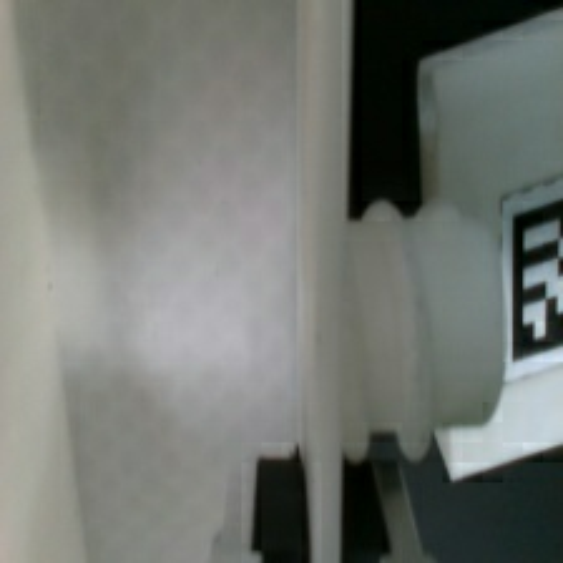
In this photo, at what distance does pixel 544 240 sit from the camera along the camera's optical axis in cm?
8.4

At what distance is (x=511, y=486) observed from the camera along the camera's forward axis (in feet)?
0.367

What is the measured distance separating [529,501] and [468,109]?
73mm

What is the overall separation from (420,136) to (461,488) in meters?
0.060

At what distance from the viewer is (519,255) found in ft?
0.278

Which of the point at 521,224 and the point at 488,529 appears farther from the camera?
the point at 488,529

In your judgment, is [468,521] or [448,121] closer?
[448,121]

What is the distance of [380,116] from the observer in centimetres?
9.0

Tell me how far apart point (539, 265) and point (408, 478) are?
4.6 centimetres

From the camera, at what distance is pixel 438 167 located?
81 mm

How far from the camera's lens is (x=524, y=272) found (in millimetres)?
86

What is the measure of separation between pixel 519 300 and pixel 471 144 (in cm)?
2.3

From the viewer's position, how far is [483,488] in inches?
4.41

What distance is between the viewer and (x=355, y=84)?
8.8cm

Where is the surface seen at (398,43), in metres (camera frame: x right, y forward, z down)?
(0.024, 0.086, -0.028)

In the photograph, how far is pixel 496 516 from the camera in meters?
0.114

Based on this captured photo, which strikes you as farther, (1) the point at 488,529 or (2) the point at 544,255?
(1) the point at 488,529

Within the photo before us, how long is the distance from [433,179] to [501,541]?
0.071 m

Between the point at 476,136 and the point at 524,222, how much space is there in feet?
0.051

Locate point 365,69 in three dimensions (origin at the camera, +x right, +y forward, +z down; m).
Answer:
(0.018, 0.088, -0.026)

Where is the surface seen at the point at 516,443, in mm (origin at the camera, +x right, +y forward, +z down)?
(54, 94, 22)
